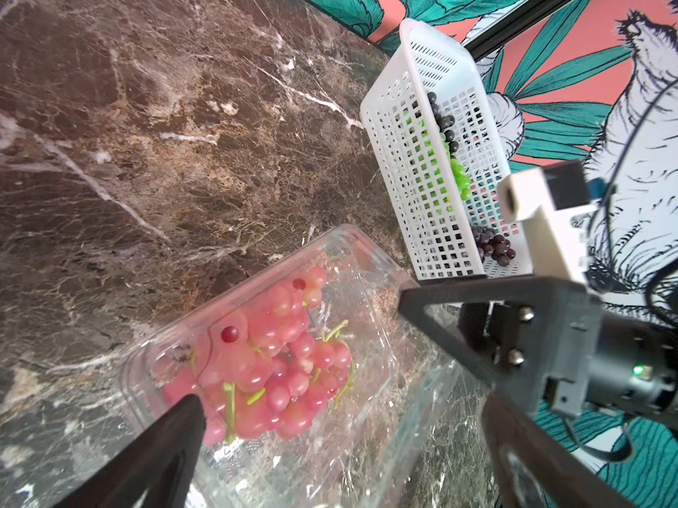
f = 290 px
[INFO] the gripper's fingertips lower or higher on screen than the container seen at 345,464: higher
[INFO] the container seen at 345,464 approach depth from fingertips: 3 inches
